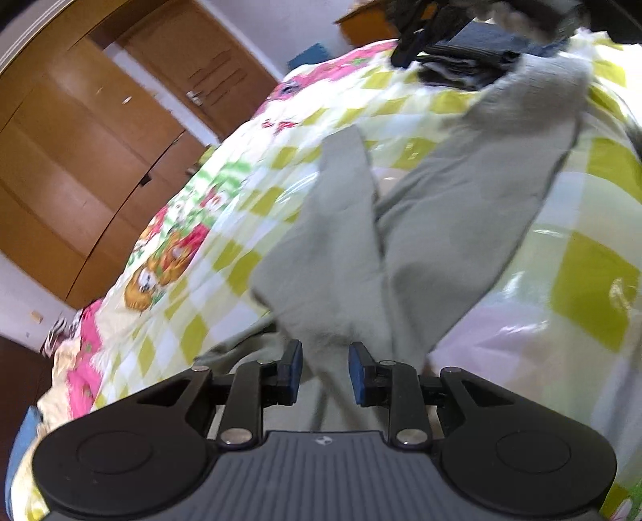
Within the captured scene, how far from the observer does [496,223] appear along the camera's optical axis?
0.18m

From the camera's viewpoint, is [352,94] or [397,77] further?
[352,94]

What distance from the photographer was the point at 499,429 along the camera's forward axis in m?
0.06

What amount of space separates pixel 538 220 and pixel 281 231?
0.30 meters

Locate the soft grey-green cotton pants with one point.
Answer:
(345, 257)

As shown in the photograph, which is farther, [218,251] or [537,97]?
[218,251]

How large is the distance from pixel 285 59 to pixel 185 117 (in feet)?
3.76

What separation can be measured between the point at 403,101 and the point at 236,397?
473 mm

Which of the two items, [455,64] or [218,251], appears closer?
[455,64]

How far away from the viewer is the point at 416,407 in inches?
2.85

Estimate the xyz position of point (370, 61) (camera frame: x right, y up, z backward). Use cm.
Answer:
(13.5, 62.8, -69.3)

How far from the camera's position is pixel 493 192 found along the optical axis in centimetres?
20.4

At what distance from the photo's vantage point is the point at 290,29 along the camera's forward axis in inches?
77.69

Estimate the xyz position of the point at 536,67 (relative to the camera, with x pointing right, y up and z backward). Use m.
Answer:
(0.257, 0.256, -0.223)

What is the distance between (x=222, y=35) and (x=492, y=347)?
11.216ft

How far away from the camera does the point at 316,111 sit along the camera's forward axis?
614mm

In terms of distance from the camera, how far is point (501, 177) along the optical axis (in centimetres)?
20.7

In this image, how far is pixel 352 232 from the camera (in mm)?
270
